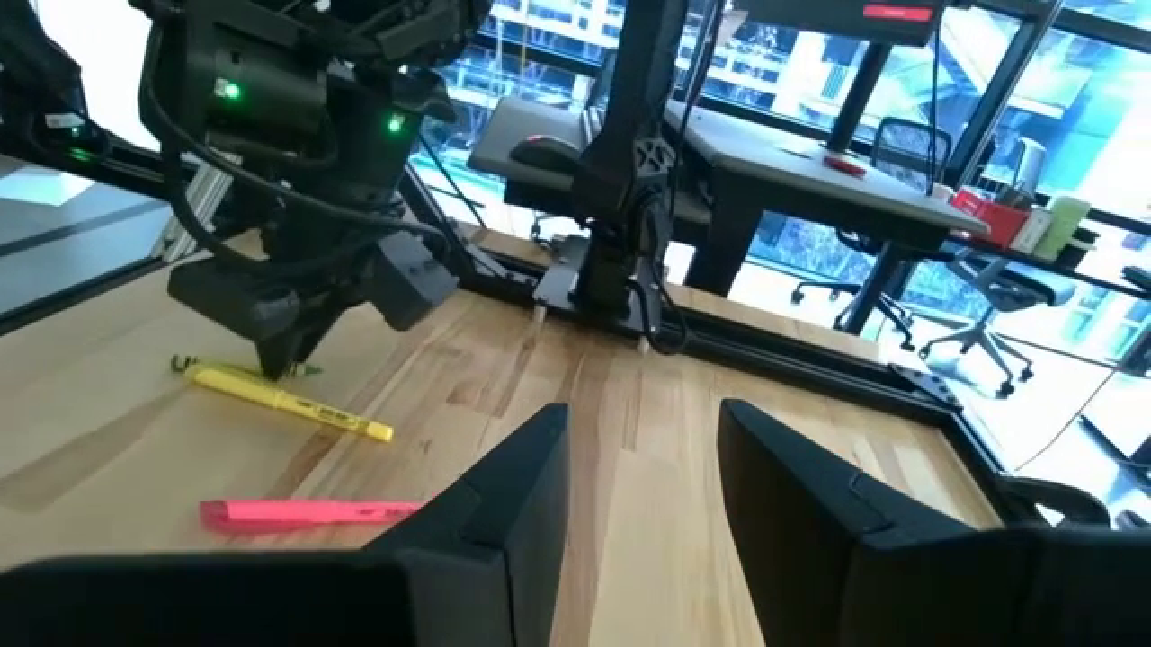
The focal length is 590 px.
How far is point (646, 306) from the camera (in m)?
0.571
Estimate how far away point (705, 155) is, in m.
0.879
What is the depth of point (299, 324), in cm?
35.3
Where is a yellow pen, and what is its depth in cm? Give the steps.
Location: (290, 399)
Edges: (188, 367), (391, 435)
Span in pixels = √((391 - 188)² + (435 - 367)²) = 214 px
Real span ≈ 14.3 cm
Distance = focal length × real span / span in pixels = 590 × 14.3 / 214 = 39.4 cm
